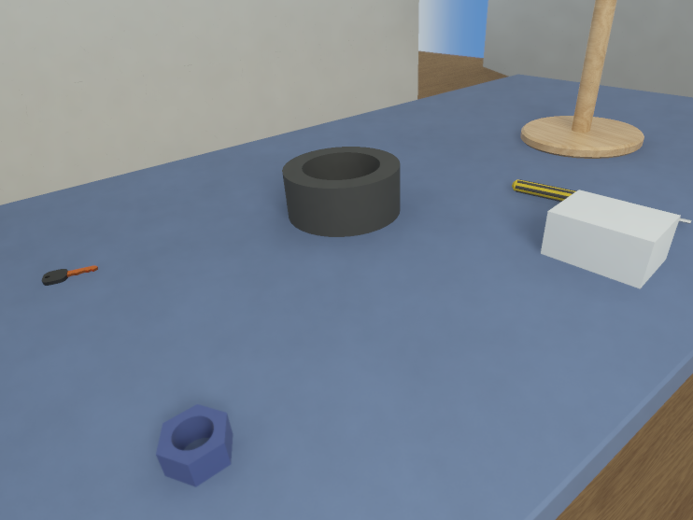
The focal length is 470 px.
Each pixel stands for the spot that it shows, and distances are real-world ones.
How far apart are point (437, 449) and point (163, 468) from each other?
0.134m

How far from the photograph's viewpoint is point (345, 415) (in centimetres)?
25.9

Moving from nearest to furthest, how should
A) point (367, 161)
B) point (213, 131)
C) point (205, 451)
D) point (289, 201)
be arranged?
point (205, 451) < point (289, 201) < point (367, 161) < point (213, 131)

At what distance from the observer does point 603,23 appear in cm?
54.0

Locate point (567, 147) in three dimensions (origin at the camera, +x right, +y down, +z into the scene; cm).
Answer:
(26.7, -13.6, 56.6)

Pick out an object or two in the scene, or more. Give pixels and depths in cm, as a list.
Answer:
- block (609,236): 34.0 cm
- nut (189,432): 24.7 cm
- key (64,274): 40.0 cm

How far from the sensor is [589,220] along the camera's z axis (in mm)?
351

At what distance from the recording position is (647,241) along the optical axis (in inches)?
12.67

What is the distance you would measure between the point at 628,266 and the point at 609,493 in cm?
84.2

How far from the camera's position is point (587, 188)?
0.492 metres

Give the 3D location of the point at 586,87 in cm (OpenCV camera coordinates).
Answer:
(29.6, -21.3, 57.9)

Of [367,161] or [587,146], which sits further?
[587,146]

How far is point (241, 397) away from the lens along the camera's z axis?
27.5 centimetres

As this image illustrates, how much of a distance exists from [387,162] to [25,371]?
331 mm

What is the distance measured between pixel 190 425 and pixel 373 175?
26.6cm

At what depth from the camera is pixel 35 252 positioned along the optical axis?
0.445 meters

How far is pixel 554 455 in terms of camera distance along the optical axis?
0.230m

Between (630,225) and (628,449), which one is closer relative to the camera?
(630,225)
